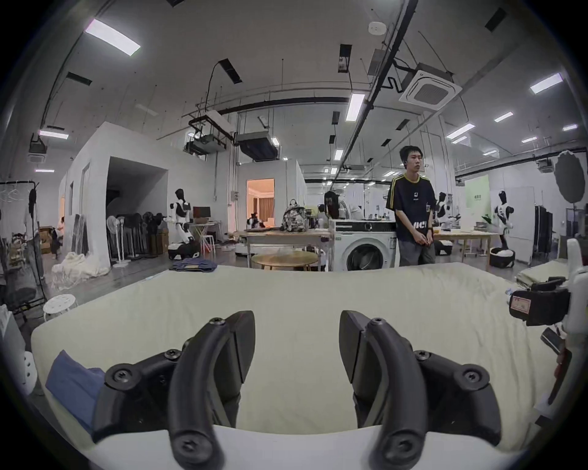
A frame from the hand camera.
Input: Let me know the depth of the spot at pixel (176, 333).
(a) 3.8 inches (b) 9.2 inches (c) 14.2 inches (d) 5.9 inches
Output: c
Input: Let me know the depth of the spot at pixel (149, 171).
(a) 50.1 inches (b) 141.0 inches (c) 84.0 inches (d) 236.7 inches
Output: b
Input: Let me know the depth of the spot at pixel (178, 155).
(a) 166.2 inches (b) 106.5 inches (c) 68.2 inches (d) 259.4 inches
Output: a
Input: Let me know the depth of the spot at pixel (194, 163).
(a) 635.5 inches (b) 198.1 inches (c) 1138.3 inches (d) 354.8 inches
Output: b
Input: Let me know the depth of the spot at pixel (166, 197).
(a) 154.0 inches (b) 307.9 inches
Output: a
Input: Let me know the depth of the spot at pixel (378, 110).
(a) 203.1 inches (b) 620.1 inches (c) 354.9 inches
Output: a
